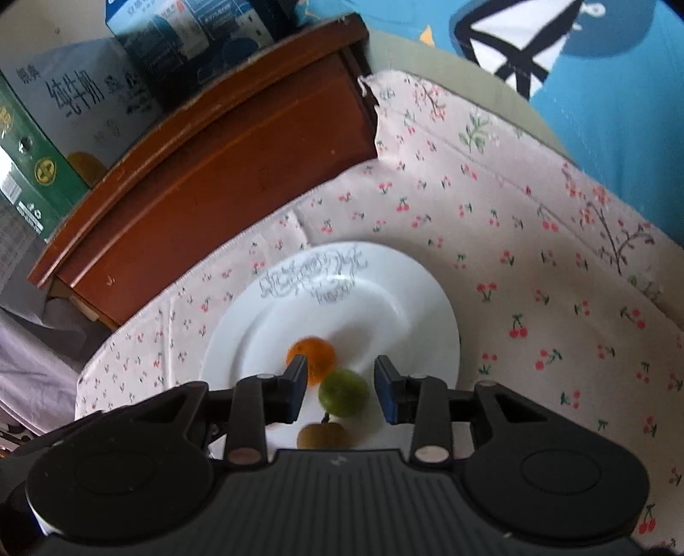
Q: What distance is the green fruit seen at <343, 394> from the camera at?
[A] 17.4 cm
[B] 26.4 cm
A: [A]
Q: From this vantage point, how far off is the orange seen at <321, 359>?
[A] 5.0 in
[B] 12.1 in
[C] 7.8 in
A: [C]
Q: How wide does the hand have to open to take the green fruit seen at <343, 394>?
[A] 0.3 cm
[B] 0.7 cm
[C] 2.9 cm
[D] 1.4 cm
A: [C]
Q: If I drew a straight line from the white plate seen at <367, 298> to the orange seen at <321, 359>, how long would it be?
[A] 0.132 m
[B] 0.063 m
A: [B]
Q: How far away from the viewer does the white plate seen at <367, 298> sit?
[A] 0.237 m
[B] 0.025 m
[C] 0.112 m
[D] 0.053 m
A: [A]
